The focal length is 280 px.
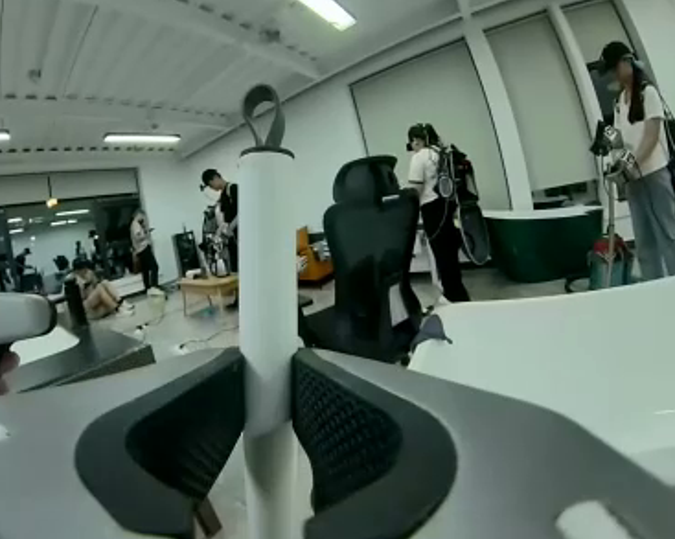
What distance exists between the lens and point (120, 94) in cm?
210.3

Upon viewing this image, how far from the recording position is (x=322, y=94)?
3215mm

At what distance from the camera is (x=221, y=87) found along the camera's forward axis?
277.2cm

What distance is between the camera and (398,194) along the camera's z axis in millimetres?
994

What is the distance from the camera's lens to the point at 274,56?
85.24 inches

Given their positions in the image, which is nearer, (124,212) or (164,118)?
(164,118)

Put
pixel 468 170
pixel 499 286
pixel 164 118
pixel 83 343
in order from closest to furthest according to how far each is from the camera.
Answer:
pixel 83 343, pixel 468 170, pixel 499 286, pixel 164 118

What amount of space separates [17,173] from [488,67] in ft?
21.157

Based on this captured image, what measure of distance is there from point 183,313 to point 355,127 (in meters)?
3.139

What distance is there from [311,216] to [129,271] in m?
3.421

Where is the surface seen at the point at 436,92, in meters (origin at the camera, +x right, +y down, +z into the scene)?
(1.208, -1.896, 2.718)

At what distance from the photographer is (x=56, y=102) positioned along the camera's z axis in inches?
63.89

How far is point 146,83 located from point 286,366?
350.2cm

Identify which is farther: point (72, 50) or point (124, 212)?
point (124, 212)

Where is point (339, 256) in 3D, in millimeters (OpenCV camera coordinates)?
(7, -44, 985)

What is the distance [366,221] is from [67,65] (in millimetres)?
2936

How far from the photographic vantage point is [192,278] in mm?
2900

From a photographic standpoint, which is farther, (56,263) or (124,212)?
(124,212)

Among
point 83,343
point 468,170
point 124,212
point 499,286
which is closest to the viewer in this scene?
point 83,343

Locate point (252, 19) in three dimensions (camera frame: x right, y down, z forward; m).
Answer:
(-0.647, -2.174, 1.723)

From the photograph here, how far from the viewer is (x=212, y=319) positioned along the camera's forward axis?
277.2cm

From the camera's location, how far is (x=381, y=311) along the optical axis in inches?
43.13

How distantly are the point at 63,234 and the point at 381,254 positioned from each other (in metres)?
4.866
